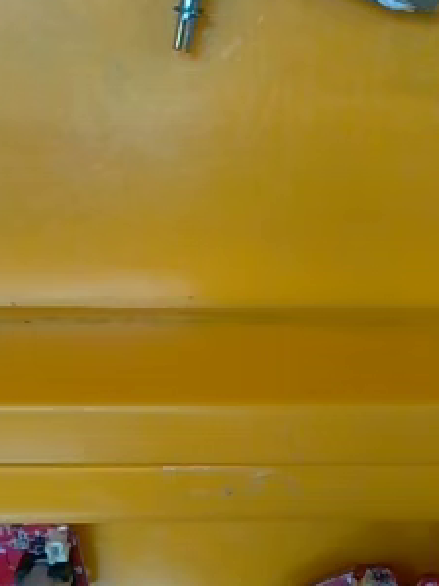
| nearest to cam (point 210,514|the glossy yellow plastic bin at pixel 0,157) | point 210,514 |
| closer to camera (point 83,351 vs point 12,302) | point 83,351 |
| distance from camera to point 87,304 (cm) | 23 |
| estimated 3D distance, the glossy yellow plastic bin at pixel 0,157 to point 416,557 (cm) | 18 |
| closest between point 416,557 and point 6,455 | point 6,455 |
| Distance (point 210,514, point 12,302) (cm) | 9 |
